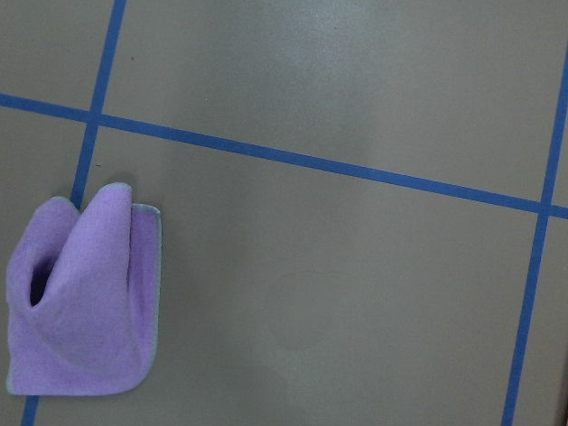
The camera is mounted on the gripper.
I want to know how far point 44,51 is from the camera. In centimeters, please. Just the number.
34.9
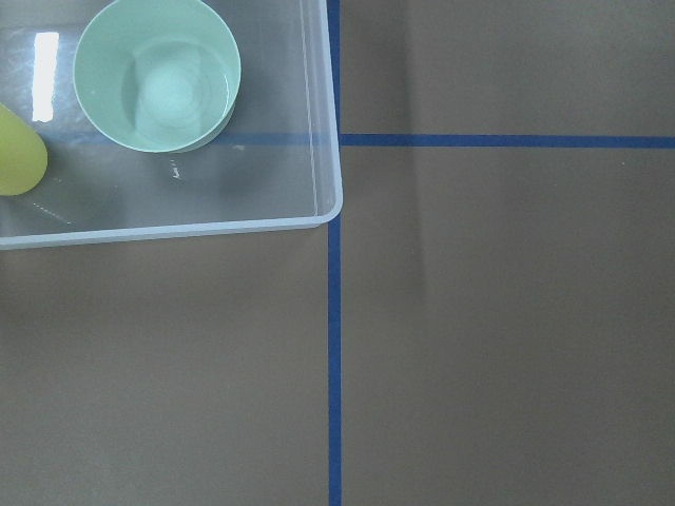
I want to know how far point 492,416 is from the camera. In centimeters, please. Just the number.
39.0
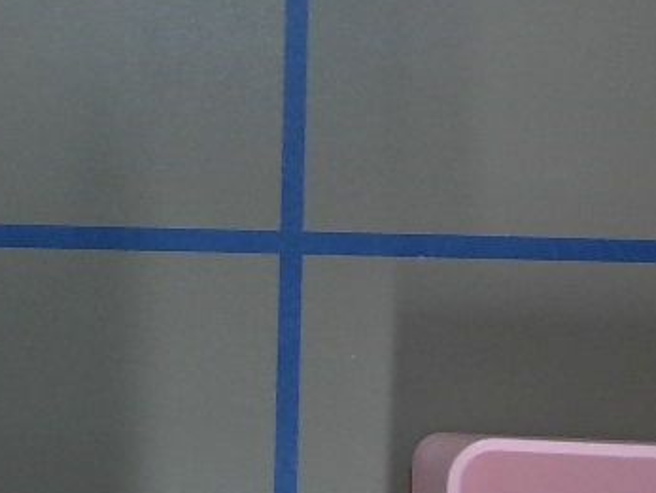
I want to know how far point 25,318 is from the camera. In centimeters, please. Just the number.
36.4
